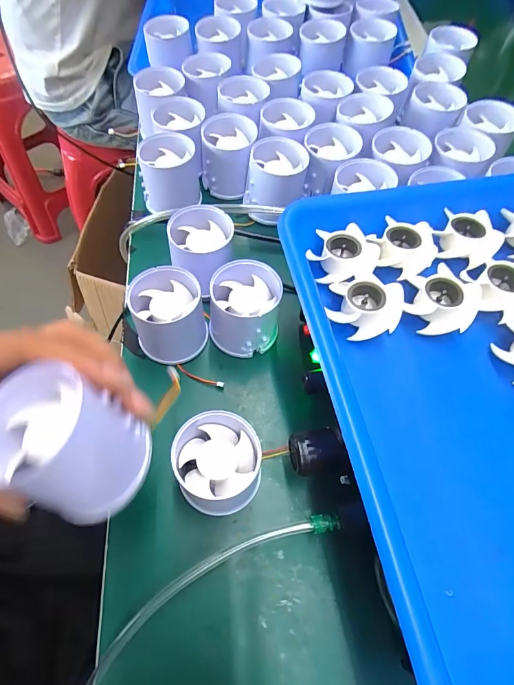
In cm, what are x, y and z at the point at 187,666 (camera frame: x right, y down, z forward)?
(-4.0, 18.5, 19.6)

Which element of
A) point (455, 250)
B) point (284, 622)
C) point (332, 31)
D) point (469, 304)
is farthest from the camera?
point (332, 31)

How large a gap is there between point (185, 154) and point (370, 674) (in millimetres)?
416

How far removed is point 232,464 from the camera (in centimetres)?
22.1

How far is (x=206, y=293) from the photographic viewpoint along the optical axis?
328 millimetres

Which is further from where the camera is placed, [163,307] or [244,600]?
[163,307]

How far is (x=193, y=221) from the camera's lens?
1.063ft

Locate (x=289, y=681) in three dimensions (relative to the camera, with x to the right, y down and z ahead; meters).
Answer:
(0.017, 0.190, 0.195)

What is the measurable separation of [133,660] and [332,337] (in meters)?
0.219

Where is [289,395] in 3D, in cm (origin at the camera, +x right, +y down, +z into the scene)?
(2.3, 4.5, 29.1)

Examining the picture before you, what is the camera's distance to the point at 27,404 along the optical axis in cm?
15.9

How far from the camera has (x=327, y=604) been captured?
217 mm

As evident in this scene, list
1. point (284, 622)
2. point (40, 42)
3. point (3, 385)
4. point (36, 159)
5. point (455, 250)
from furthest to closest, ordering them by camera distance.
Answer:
point (36, 159) > point (40, 42) > point (455, 250) > point (284, 622) > point (3, 385)

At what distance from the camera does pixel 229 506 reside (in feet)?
0.796

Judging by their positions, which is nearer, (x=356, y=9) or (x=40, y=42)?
(x=356, y=9)

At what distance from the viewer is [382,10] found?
502mm

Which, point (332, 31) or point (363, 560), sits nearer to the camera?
point (363, 560)

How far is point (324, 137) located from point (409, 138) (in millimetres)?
77

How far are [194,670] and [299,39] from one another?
0.609 m

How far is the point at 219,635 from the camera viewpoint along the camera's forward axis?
0.673 ft

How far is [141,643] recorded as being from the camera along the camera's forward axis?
0.200 metres

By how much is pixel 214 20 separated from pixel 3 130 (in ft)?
3.177

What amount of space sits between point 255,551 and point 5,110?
1316mm
